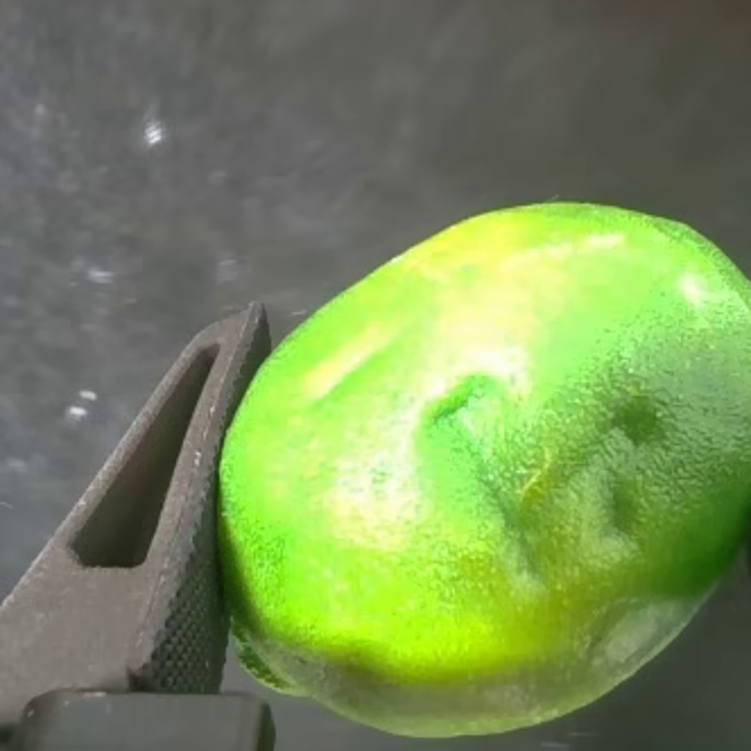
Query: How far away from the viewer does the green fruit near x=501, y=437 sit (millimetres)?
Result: 78 millimetres.
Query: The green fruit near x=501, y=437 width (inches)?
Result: 2.6 inches.
